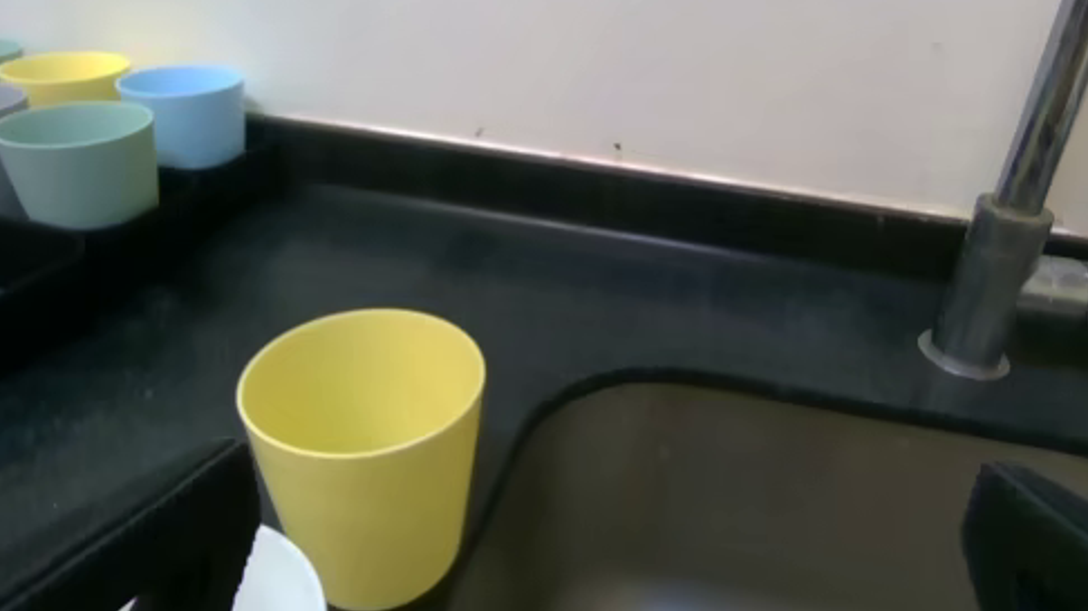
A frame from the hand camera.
Which of the two gets the smaller horizontal pixel coordinate, the yellow cup at (361, 388) or the faucet at (1008, 283)?

The yellow cup

Which direction, right or left as seen in the image, should the yellow cup at (361, 388) be nudged to get it closer to the faucet at (1008, 283)?

Right

Ranked by vertical place in the image, with rank 1 nearest the top edge, which of the yellow cup at (361, 388) or the faucet at (1008, 283) has the lower-numbered rank?

The faucet

